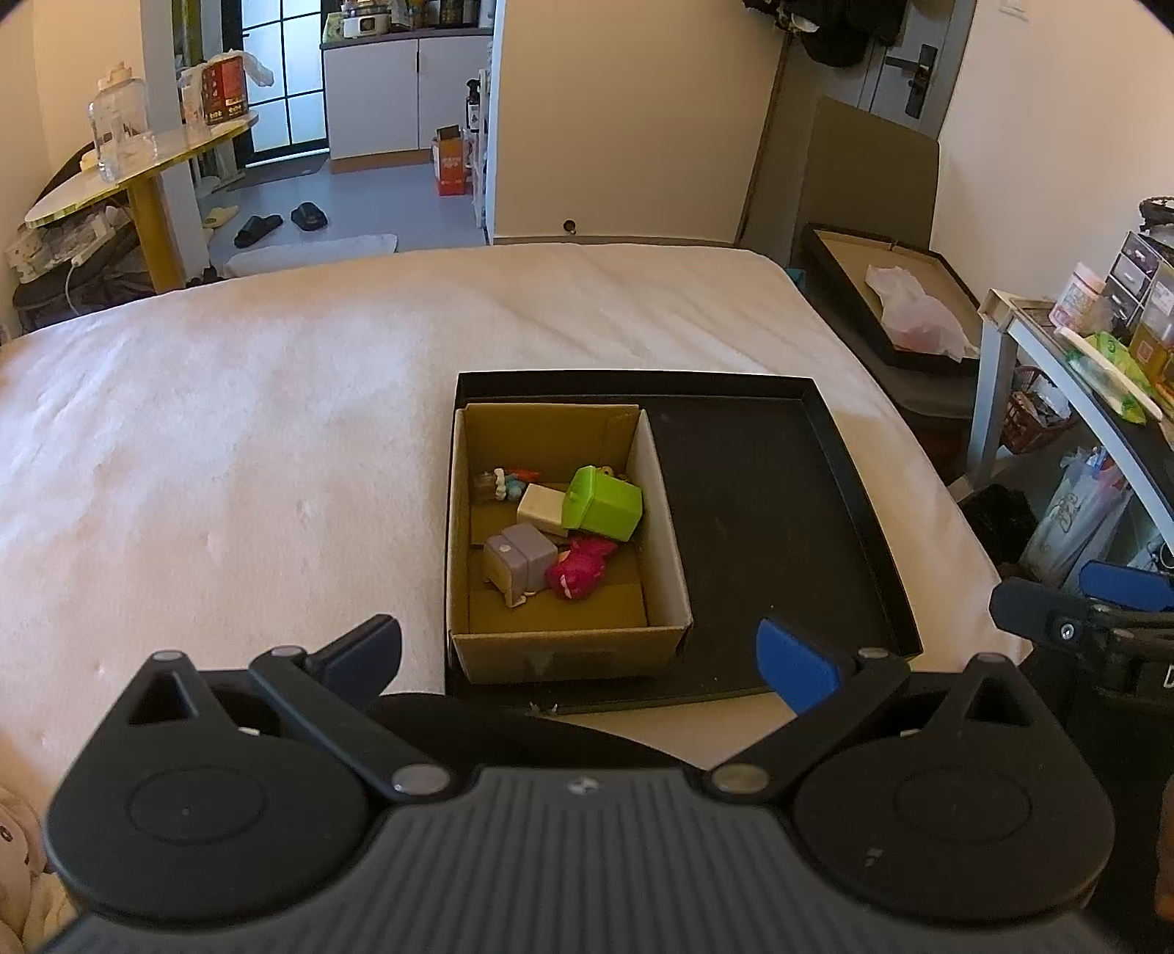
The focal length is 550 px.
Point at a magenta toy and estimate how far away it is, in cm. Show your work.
Pixel: (582, 574)
Opposite edges: (563, 553), (602, 579)
Apparent size = √((602 - 563)² + (579 - 553)²) = 47 px
Physical size ≈ 3.5 cm
Depth = focal length · physical size / apparent size = 550 · 3.5 / 47 = 41.0 cm
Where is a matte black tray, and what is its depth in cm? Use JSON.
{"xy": [764, 514], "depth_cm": 50.8}
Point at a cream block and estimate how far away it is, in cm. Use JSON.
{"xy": [541, 508], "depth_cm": 44.9}
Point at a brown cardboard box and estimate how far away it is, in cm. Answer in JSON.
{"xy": [569, 646], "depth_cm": 32.3}
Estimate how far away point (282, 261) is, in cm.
161.1
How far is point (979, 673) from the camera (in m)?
0.073
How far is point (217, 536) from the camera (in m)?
0.427
